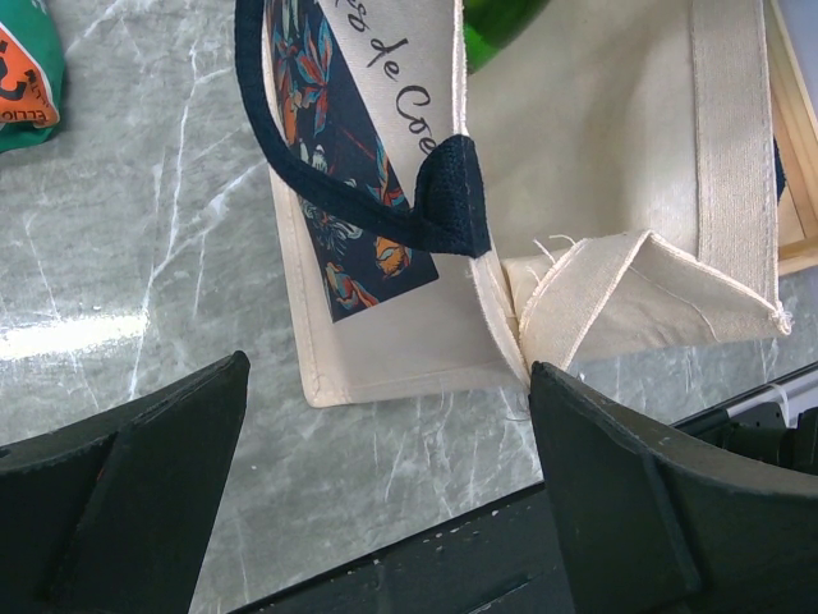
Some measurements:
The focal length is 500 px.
Hey, is the bag @ 620,118 within 10in of your fingertips right now?
Answer: yes
Align with the navy handle @ 444,223: left or right?
Answer: right
What's the range from the camera to the navy handle @ 444,223 in inches?
Answer: approximately 6in
